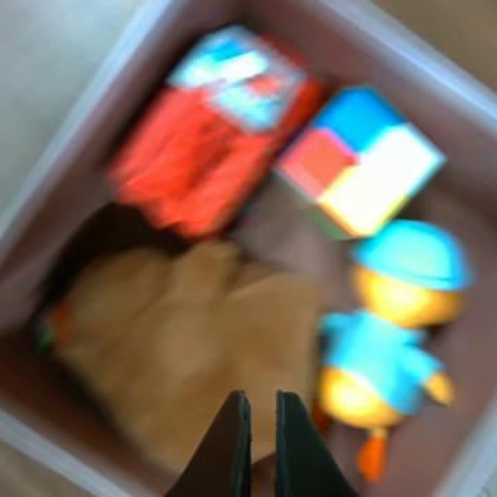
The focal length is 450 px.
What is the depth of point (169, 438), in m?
0.203
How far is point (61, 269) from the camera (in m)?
0.232
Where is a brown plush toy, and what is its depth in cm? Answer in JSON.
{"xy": [185, 329], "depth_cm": 21.4}
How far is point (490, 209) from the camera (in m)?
0.231
